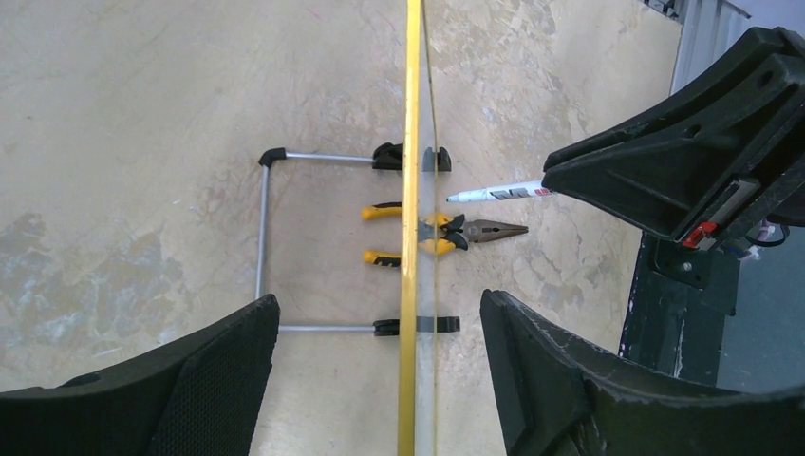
<question>Check the distance from my fingertips to the marker. Roughly is fine.</question>
<answer>About 15 cm.</answer>
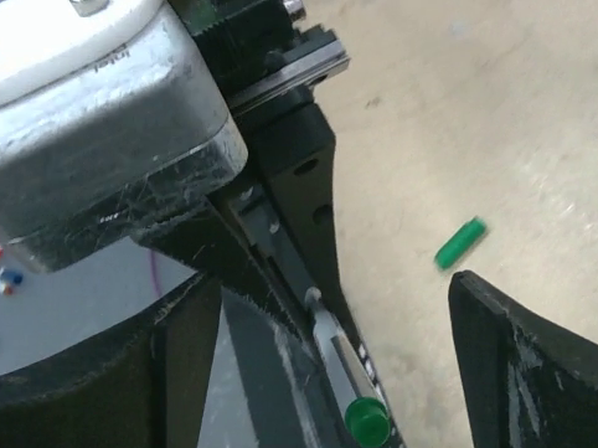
<question>Check the distance from my fingertips to the green marker cap at x=365, y=417. Roughly is fine.</question>
<answer>About 3 cm.</answer>
